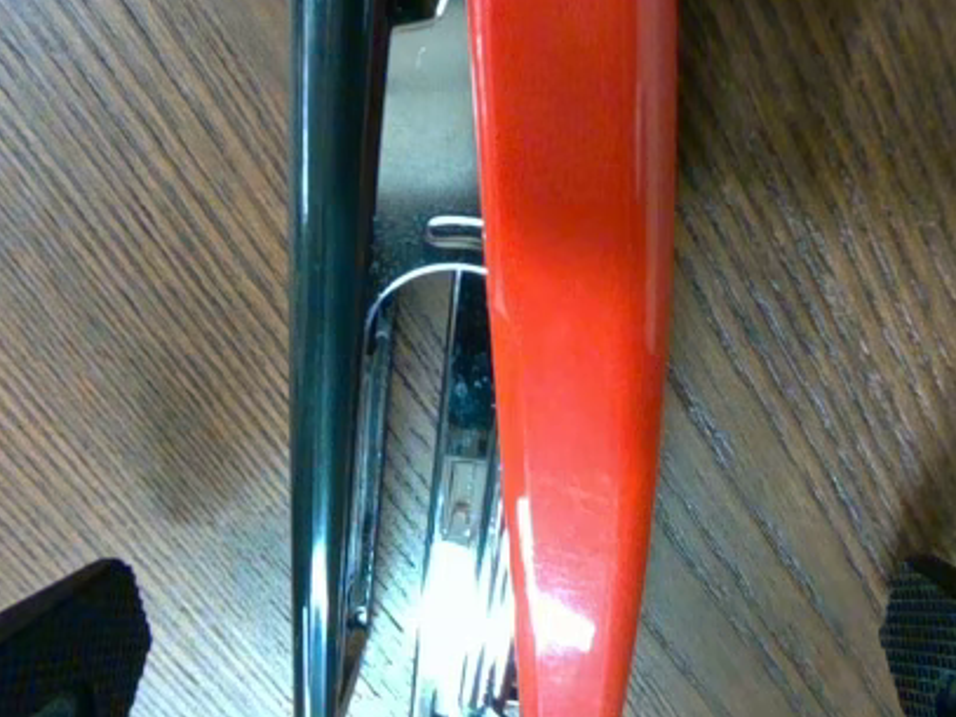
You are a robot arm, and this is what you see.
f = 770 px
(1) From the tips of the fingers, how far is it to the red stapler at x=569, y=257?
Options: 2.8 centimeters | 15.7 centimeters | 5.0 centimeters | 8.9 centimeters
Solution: 5.0 centimeters
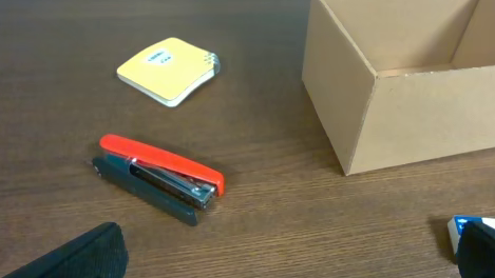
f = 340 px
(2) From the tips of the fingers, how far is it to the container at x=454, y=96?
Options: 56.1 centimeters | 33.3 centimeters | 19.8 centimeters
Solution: 19.8 centimeters
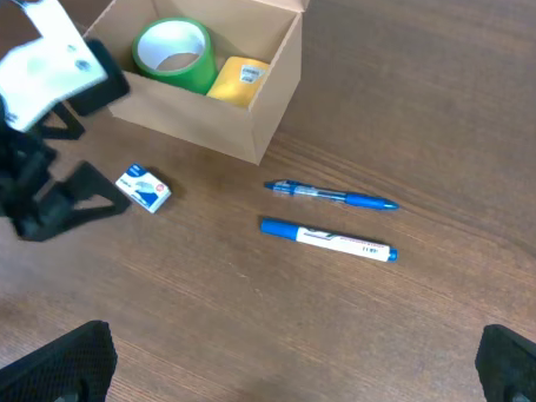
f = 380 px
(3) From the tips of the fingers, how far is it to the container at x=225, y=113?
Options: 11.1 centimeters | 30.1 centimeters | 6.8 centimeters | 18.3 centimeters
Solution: 30.1 centimeters
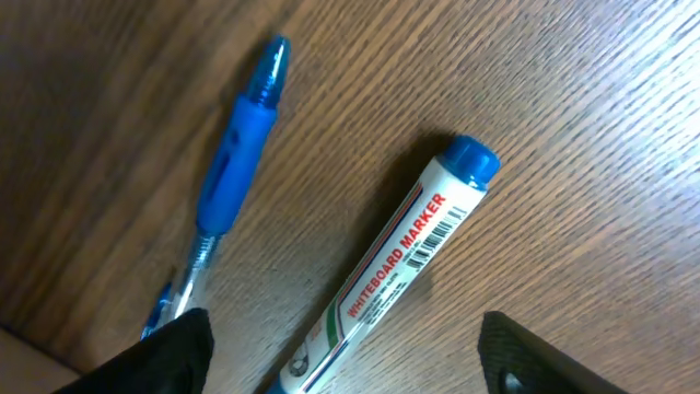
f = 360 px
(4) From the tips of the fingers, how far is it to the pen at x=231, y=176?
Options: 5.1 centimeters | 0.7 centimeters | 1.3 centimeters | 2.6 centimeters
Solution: 5.1 centimeters
